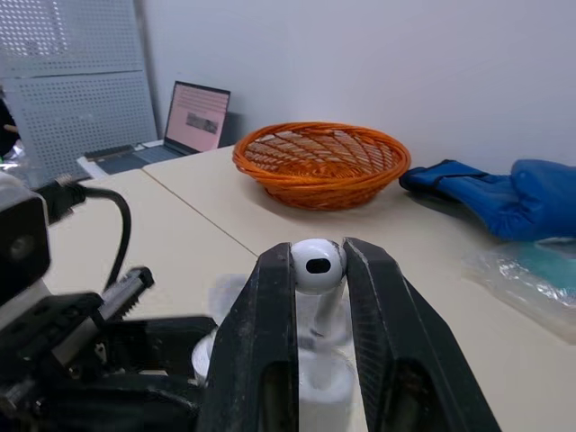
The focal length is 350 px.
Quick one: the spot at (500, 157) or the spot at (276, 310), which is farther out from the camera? The spot at (500, 157).
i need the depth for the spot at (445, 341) 6.3 cm.
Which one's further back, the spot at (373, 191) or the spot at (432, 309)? The spot at (373, 191).
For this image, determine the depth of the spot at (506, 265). 41.0 cm.
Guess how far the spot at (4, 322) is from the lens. 14.0 cm.
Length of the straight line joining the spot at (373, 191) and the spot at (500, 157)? 22.9 cm.
